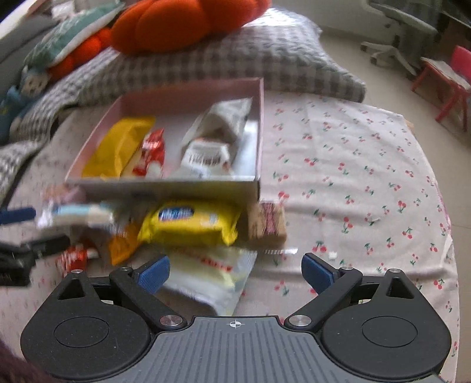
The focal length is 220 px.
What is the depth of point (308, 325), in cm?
5.5
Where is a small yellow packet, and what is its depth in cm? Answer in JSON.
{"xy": [180, 222], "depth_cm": 18.5}
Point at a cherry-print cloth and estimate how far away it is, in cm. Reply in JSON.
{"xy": [350, 174], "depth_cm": 24.2}
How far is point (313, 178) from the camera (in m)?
0.243
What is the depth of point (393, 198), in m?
0.219
